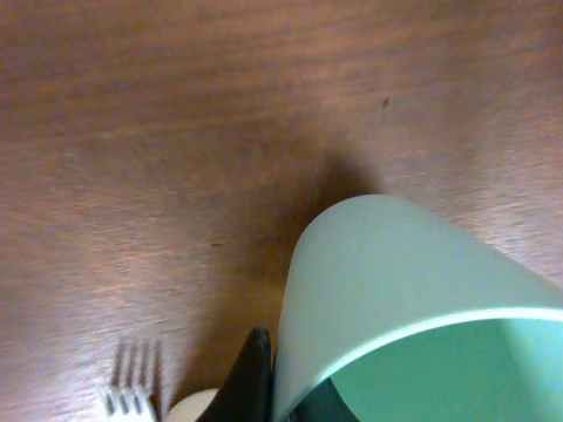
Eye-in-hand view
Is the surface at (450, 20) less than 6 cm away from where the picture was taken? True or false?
False
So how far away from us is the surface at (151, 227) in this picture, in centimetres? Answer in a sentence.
Seen from the camera, the surface at (151, 227) lies at a depth of 15.3 cm.
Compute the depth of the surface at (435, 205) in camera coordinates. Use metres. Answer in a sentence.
From where the picture was taken, the surface at (435, 205) is about 0.156 m away.
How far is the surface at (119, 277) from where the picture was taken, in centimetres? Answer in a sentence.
In camera coordinates, the surface at (119, 277) has a depth of 15.9 cm.
